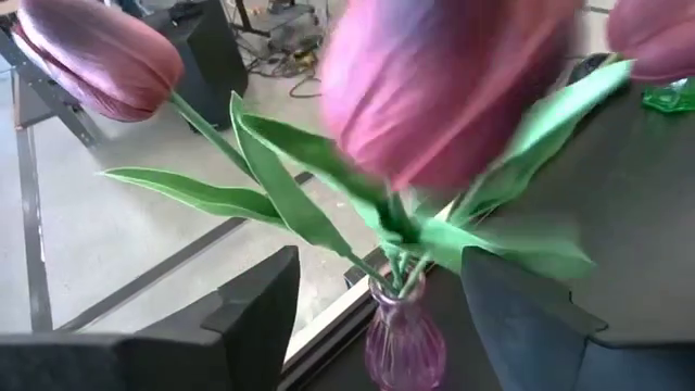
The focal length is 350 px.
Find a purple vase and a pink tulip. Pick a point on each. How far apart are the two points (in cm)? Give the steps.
Purple vase: at (406, 347), depth ≈ 25.4 cm
Pink tulip: at (649, 23), depth ≈ 12.2 cm
Gap across the image ≈ 18.1 cm
Depth gap = 25.4 − 12.2 = 13.2 cm
Total distance = √(gap across the image² + depth gap²) = √(18.1² + 13.2²) = 22.4 cm
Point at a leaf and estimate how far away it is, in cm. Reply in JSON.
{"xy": [223, 201], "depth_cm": 16.3}
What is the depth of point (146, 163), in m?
2.04
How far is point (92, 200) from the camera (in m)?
1.88
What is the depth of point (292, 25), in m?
3.04
